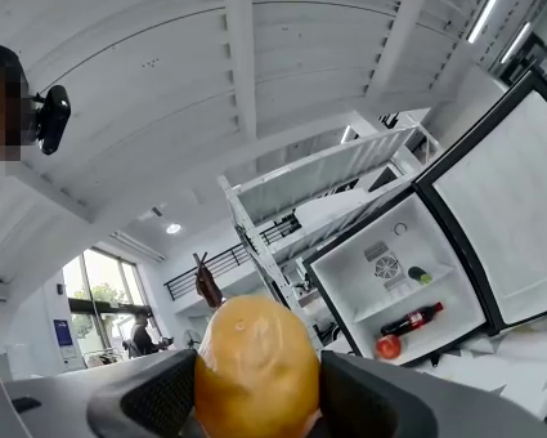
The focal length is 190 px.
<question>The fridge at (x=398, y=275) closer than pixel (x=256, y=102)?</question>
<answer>yes</answer>
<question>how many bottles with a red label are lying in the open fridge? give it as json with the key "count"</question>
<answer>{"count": 1}</answer>
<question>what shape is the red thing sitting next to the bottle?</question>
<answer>it's round, like a ball.</answer>
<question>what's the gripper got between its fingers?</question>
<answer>a round orange-yellow fruit</answer>
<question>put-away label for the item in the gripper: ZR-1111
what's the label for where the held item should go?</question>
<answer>the label is ZR-1111.</answer>
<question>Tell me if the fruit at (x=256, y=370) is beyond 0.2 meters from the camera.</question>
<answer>no</answer>
